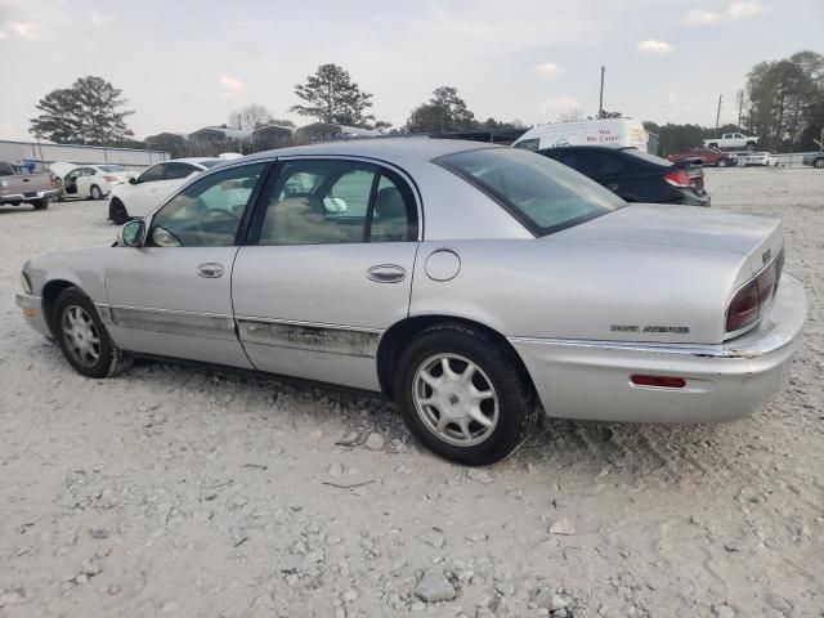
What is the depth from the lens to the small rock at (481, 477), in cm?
282.4
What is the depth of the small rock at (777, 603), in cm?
196.7
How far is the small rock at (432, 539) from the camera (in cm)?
240.6
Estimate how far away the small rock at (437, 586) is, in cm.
213.1
